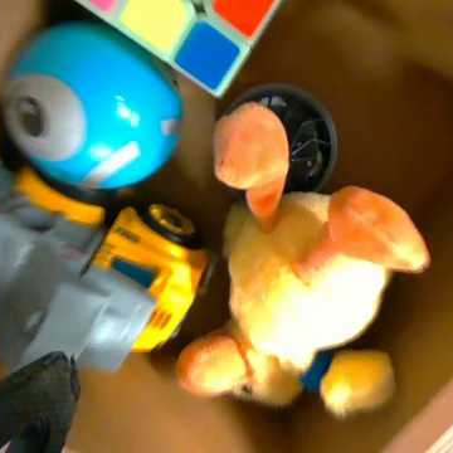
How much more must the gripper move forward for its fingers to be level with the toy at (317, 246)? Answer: approx. 5.8 cm
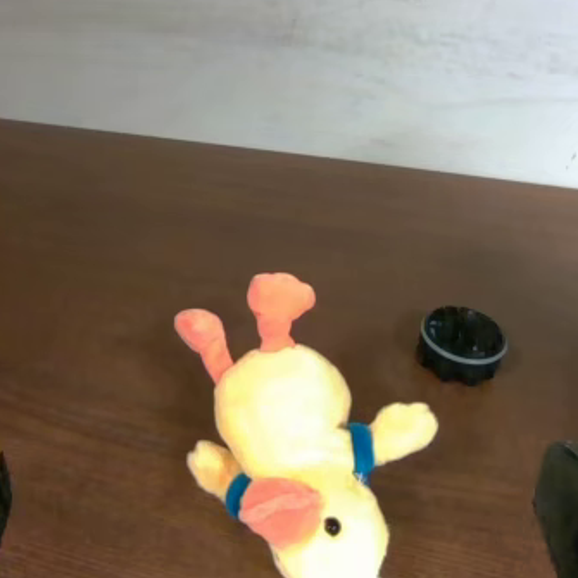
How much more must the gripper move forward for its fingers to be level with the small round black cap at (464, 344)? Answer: approx. 22.9 cm
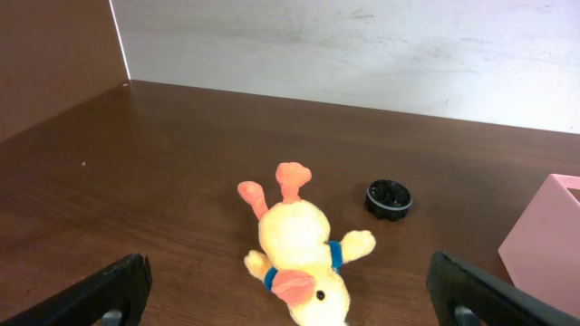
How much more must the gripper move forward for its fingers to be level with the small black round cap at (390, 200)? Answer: approx. 22.7 cm
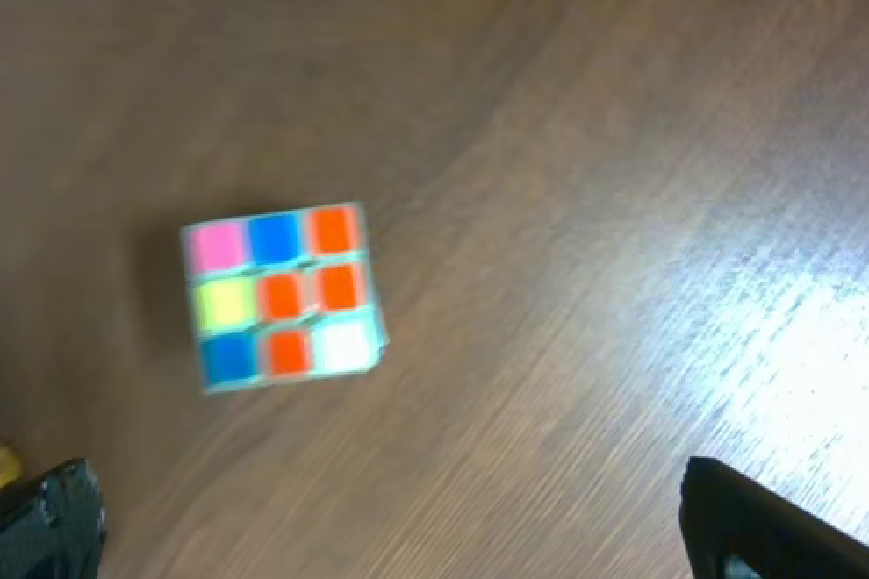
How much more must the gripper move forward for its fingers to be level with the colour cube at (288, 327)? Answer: approx. 9.1 cm
